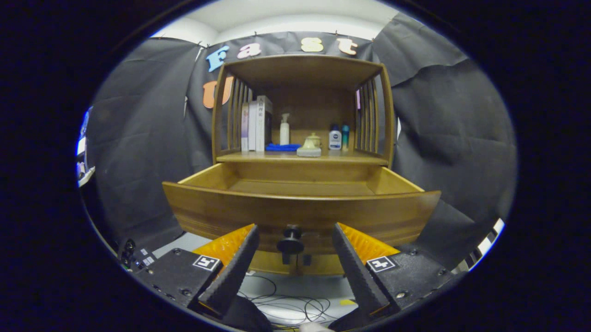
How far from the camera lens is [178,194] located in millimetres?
189

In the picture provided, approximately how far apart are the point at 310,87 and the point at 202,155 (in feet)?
3.175

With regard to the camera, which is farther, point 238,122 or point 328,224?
point 238,122

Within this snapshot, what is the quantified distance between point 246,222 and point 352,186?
15.20 inches

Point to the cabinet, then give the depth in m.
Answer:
(303,91), 0.669 m

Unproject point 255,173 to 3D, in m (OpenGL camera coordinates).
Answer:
(-0.159, -0.023, -0.520)

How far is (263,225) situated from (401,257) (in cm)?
17.4

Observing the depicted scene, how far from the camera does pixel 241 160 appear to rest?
1.321 feet

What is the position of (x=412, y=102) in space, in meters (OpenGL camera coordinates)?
(0.723, 0.486, -0.639)

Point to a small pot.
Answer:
(315, 140)

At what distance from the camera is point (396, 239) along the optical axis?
7.42 inches

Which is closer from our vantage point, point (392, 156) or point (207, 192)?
point (207, 192)

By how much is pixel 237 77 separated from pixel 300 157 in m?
0.473

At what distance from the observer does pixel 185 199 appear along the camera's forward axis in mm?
190

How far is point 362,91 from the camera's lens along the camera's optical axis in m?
0.537

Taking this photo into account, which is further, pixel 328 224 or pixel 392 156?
pixel 392 156

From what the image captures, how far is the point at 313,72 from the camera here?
18.55 inches

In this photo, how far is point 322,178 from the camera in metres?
0.512

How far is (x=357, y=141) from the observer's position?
678mm
